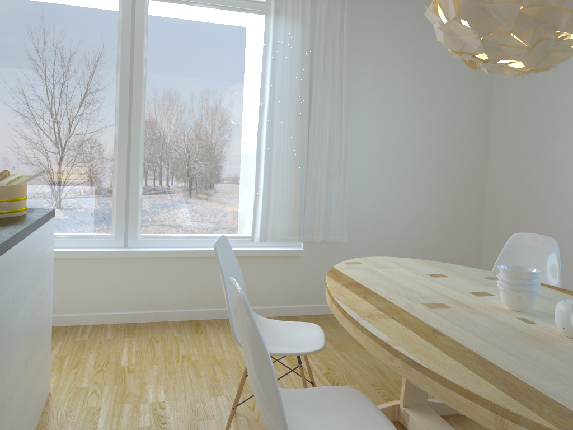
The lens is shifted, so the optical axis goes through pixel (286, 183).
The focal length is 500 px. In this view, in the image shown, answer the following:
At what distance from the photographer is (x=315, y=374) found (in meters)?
2.92

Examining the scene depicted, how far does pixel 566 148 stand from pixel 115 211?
3.34 m

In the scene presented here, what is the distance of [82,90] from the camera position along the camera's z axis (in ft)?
11.7

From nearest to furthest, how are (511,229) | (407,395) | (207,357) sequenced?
1. (407,395)
2. (207,357)
3. (511,229)

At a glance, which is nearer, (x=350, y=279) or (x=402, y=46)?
(x=350, y=279)

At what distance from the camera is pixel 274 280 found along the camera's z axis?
12.9ft

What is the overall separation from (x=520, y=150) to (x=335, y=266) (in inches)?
93.4

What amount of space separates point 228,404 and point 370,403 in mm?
1132

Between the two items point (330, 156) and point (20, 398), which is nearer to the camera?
point (20, 398)

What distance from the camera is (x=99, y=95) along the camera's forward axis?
3.58 m

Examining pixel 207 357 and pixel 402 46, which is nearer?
pixel 207 357

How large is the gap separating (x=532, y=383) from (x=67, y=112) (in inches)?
131

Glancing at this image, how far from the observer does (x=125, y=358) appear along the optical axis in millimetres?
3012

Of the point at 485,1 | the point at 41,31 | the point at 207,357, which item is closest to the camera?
the point at 485,1

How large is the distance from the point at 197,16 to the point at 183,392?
2.62 m

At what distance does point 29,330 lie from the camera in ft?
6.63

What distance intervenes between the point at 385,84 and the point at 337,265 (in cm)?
209

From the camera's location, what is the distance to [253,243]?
3940 millimetres

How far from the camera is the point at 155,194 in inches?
147

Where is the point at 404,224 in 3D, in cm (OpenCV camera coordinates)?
(101, 35, 424)

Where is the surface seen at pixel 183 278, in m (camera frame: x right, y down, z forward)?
(-0.78, 0.72, 3.74)

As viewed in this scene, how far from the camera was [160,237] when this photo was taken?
375cm

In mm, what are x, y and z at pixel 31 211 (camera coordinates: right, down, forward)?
(-1217, 132, 2364)
